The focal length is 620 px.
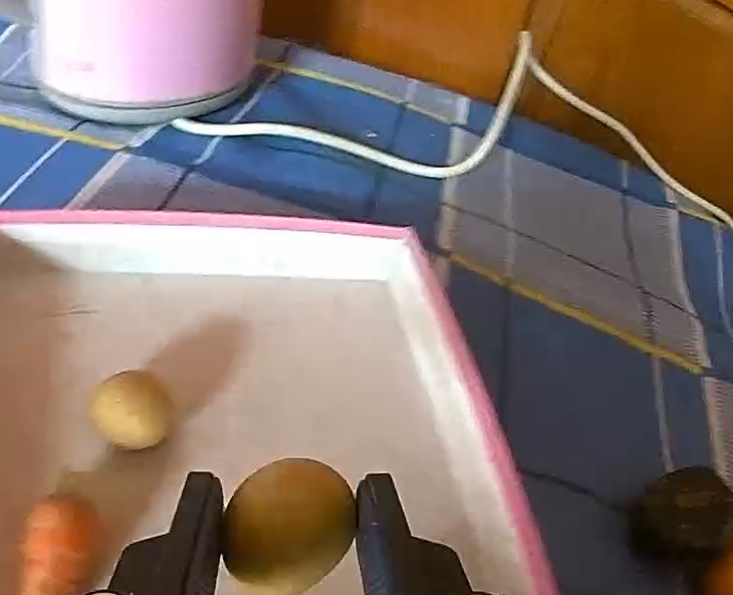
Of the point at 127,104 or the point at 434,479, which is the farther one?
the point at 127,104

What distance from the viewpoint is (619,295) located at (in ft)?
1.117

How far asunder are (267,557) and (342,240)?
0.168 m

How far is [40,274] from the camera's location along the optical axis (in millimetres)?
224

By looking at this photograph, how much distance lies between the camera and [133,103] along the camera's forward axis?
31.7 centimetres

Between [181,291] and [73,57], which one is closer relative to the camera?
[181,291]

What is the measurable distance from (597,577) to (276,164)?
10.08 inches

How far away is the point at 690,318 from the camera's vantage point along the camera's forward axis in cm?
35.1

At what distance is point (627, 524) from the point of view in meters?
0.228

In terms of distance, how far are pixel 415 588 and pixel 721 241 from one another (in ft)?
1.385

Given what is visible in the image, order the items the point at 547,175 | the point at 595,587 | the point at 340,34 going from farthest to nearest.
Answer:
the point at 340,34 > the point at 547,175 > the point at 595,587

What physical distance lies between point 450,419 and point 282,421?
0.061 m

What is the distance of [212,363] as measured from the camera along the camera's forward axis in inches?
8.71

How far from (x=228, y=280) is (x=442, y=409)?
4.01 inches

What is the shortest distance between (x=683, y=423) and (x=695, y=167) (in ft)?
0.954

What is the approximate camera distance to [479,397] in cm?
20.9

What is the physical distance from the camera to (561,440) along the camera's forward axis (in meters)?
0.250

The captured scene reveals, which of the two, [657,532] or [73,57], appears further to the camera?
[73,57]

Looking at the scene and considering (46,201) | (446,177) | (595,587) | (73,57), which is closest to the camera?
(595,587)

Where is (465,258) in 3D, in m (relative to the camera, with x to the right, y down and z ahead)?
(0.051, -0.020, 0.316)

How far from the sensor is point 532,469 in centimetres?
23.4

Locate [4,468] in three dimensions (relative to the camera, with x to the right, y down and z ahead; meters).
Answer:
(-0.114, 0.054, 0.167)

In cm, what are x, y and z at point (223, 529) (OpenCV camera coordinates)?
(-2.6, 4.2, 10.5)
